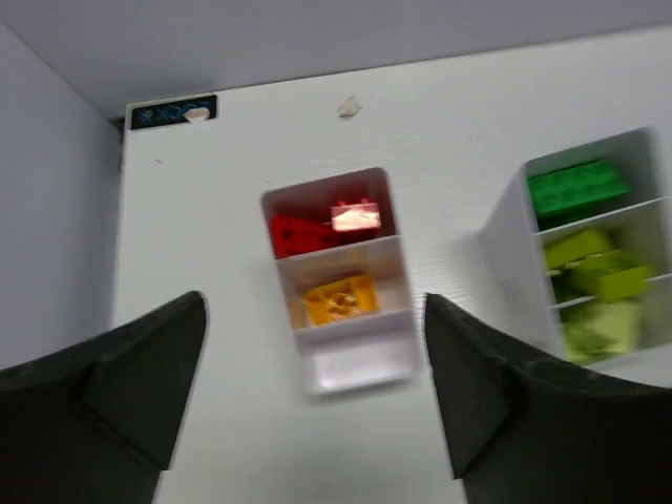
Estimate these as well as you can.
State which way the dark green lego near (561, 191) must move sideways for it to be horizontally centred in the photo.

Left

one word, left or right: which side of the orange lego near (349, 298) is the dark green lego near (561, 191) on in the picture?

Right

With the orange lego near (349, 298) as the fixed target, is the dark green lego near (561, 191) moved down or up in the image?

Down

